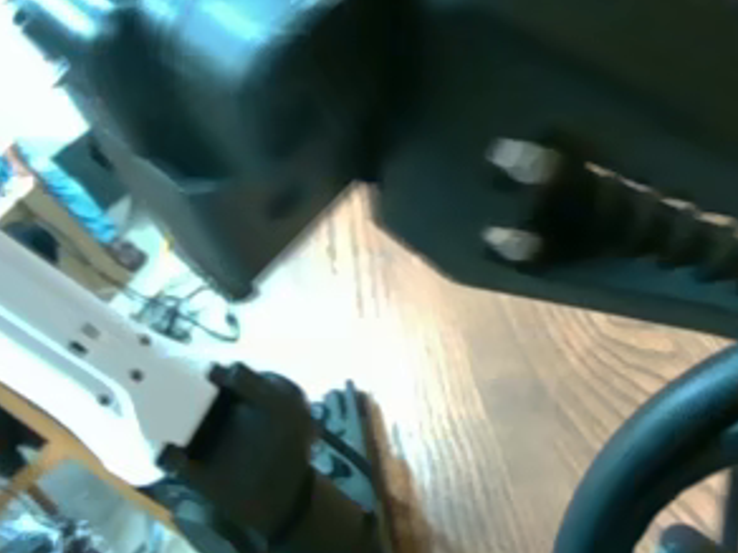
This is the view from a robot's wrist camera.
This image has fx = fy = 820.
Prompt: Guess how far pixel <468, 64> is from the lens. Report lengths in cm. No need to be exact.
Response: 8 cm

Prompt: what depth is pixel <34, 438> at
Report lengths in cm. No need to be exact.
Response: 205 cm

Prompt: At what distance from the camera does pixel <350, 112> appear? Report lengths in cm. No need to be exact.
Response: 8 cm

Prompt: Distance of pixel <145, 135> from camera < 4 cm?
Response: No

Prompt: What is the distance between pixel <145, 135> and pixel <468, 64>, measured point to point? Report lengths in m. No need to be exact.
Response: 0.03 m

